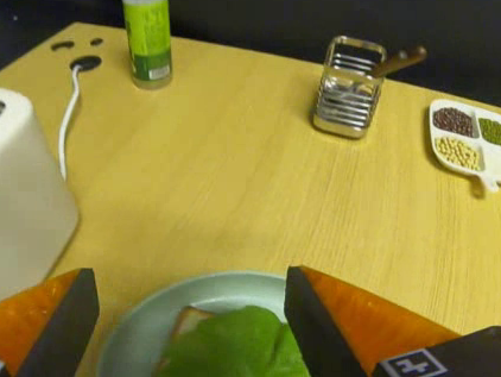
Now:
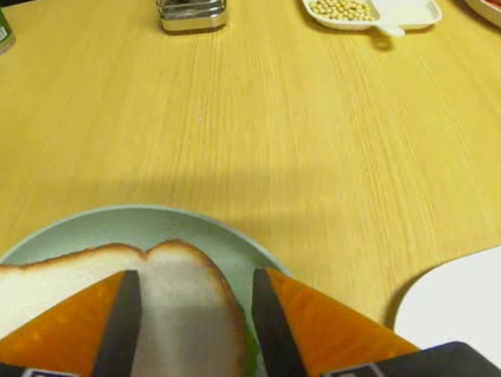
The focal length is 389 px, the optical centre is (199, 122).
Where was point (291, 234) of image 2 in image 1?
hidden
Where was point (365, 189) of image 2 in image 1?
[426, 303]
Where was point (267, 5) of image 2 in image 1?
[400, 127]
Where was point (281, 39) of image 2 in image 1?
[405, 165]
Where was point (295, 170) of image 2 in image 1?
[386, 277]
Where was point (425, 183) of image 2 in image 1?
[465, 309]
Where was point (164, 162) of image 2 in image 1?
[296, 245]
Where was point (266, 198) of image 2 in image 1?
hidden
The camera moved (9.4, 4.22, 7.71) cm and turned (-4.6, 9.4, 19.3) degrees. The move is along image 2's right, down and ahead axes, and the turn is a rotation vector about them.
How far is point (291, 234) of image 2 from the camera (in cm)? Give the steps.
Match in image 1: hidden, so can't triangulate
Depth by eye ≈ 22.3 cm
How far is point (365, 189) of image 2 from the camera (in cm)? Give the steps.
Match in image 1: (426, 303)
Lens distortion: too large to triangulate
Depth by eye ≈ 23.8 cm
